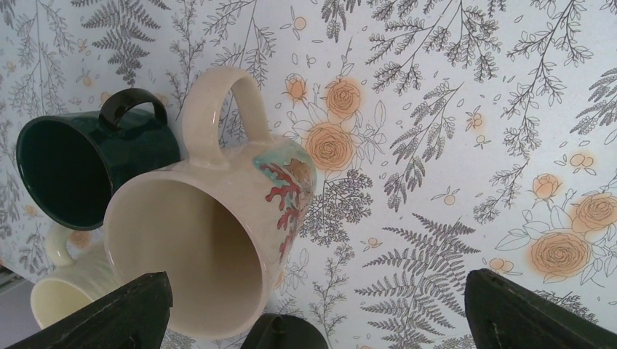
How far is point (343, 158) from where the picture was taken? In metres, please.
0.261 metres
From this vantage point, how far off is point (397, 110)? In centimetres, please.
23.9 centimetres
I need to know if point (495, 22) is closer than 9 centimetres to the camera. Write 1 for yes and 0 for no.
0
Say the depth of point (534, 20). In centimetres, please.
20.1 centimetres
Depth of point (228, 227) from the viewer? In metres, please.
0.234 metres
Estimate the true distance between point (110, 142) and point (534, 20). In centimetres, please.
30.0 centimetres
